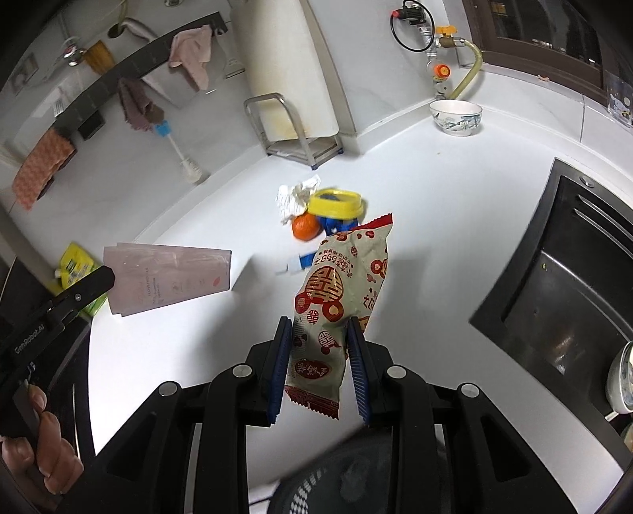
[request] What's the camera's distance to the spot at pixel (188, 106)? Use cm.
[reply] 42.2 cm
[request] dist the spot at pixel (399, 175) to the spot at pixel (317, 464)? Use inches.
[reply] 15.5 in
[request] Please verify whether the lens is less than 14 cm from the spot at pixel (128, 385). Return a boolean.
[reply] False
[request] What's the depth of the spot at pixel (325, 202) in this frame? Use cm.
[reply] 29.6 cm
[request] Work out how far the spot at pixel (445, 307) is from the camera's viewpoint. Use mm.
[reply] 206 mm
